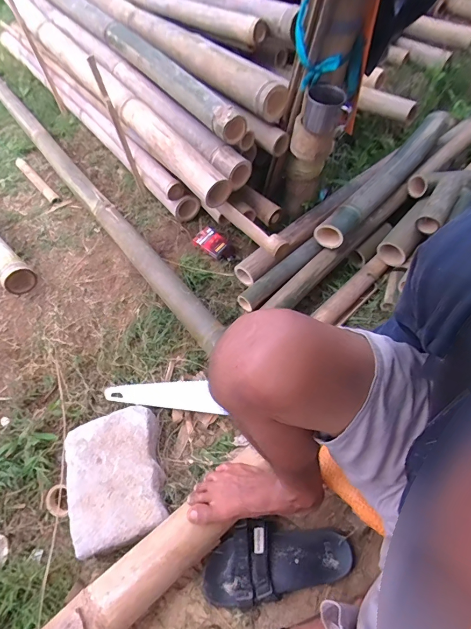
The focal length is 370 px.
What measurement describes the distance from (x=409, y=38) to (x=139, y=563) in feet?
6.150

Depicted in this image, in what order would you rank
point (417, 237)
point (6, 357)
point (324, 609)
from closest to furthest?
1. point (324, 609)
2. point (6, 357)
3. point (417, 237)

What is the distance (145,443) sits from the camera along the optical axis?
783mm

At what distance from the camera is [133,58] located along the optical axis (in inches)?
39.82

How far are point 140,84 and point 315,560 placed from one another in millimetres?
1202

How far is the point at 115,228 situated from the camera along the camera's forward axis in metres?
1.033

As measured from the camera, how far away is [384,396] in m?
0.411

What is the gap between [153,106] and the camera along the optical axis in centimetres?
98.1

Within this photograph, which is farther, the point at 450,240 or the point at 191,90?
the point at 191,90

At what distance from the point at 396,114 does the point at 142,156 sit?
2.576 feet

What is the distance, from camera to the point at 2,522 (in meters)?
0.773

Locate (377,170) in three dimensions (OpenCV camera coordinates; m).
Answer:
(0.432, -0.435, 1.128)

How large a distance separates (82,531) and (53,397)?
1.052 feet

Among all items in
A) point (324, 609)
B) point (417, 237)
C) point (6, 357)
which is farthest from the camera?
point (417, 237)

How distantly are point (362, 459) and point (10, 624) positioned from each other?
0.698 metres

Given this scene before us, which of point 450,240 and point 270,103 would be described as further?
point 270,103

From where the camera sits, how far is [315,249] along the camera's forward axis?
3.347 feet

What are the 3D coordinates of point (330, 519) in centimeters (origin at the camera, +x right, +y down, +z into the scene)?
(19.0, 40.9, 74.2)

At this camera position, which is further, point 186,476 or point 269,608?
point 186,476

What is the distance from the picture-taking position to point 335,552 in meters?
0.687

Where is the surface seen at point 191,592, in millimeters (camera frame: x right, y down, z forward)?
(-80, 503, 673)

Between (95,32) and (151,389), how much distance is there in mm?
1106

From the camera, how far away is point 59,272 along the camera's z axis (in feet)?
3.407
